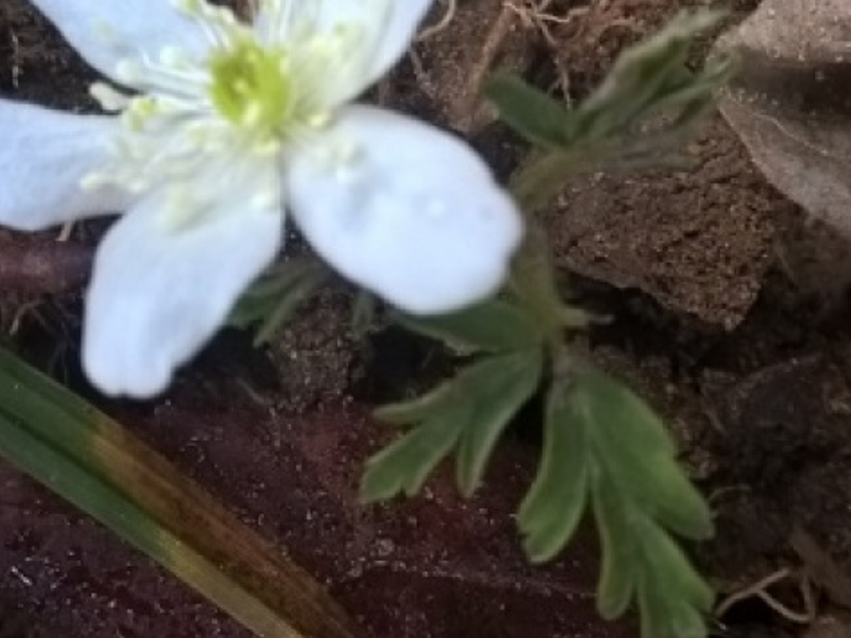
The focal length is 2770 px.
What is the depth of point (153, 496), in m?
0.153
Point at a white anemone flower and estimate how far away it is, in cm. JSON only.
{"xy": [241, 123], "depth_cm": 13.4}
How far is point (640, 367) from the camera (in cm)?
16.0
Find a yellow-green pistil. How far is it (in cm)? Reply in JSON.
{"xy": [250, 87], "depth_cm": 13.5}
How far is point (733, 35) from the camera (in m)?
0.158
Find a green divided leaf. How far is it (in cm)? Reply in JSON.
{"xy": [453, 425], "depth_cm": 13.3}
